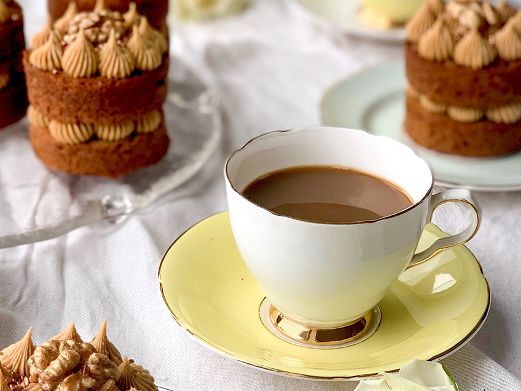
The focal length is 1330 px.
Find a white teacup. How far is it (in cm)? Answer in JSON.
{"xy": [333, 251], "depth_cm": 51.9}
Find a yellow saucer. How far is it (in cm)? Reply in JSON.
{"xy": [244, 337], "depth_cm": 55.4}
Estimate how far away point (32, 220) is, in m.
0.67
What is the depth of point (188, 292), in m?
0.57
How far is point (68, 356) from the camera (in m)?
0.44
